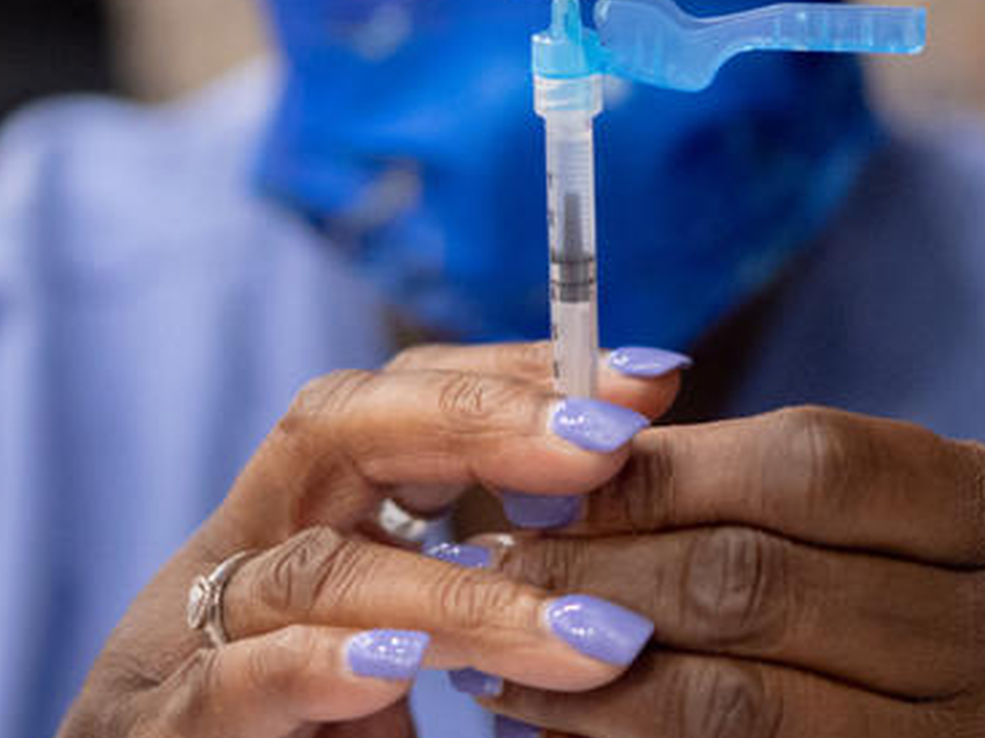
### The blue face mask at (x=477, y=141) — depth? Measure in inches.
30.5

